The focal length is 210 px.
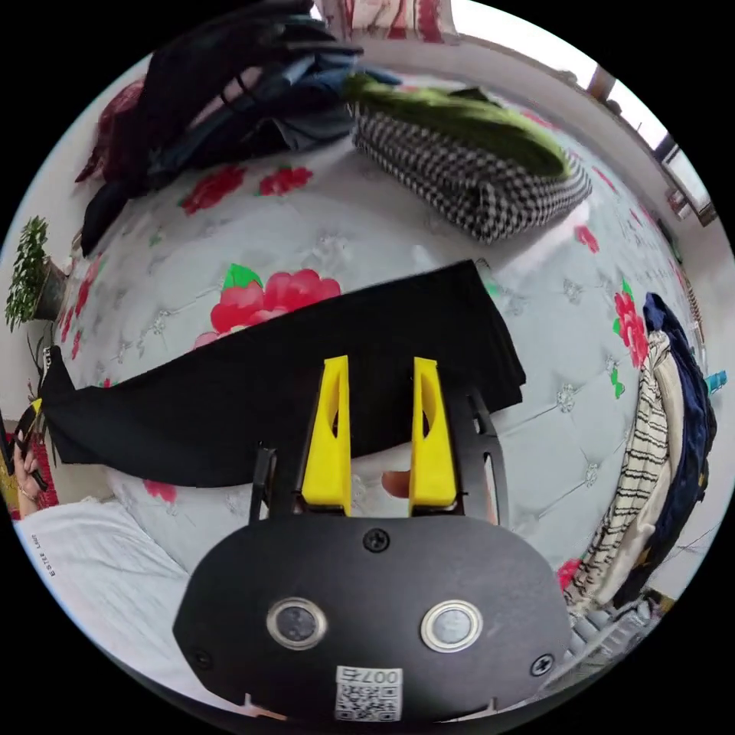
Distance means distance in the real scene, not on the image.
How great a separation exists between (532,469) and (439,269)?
28.2 centimetres

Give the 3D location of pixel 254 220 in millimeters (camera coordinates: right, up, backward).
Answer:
(-187, 249, -270)

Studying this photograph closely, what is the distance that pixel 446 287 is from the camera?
0.231m

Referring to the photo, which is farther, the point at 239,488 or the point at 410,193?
the point at 410,193

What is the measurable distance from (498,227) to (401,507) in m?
0.347

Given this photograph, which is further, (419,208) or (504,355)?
(419,208)

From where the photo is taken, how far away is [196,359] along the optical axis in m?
0.230

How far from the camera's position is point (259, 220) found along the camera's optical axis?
26.9 cm

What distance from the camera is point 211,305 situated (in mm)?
250

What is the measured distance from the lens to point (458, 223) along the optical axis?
0.245 m

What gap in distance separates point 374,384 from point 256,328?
158 millimetres

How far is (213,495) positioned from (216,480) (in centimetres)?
3.5

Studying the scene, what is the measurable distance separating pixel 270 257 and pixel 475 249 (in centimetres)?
28.8

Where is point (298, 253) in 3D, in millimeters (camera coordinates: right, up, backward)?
(-96, 163, -256)

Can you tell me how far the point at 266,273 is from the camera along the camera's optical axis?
253mm

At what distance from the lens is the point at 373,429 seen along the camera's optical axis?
0.693 feet

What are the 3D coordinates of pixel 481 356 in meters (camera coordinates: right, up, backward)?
(0.122, 0.019, -0.215)

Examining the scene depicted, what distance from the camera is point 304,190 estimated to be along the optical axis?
0.274 meters

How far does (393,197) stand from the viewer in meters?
0.266

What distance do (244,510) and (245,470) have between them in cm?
6.3
